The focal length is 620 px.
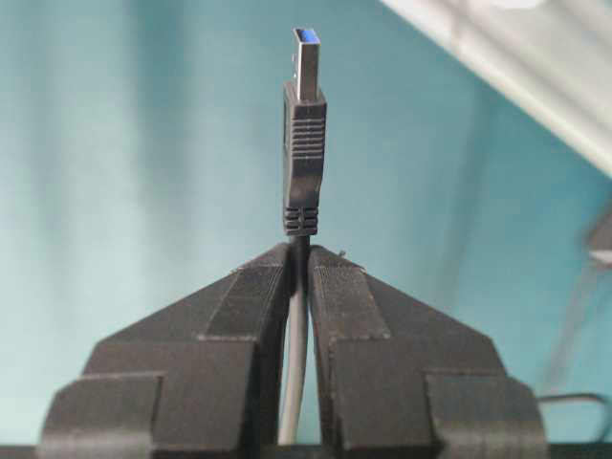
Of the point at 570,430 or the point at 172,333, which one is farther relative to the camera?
the point at 570,430

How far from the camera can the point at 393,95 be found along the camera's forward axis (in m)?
0.351

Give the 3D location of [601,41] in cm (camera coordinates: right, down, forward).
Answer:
(14.6, -9.6, 30.4)

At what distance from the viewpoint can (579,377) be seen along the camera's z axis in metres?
0.450

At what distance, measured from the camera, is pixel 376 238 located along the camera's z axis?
0.399m

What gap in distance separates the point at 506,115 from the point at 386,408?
1.016ft

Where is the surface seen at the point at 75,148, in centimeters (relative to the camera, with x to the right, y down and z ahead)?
(-13.7, -5.4, 37.5)

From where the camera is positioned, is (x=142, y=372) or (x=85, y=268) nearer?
(x=142, y=372)

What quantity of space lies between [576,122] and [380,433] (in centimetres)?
29.8

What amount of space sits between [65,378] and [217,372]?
432mm

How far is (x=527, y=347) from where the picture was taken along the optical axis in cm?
43.8

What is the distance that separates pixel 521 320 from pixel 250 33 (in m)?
0.261

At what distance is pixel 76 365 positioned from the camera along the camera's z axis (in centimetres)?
46.5

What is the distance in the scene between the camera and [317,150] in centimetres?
13.7

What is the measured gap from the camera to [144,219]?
39.8 cm

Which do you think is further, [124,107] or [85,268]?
[85,268]

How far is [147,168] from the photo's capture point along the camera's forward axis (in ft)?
1.246
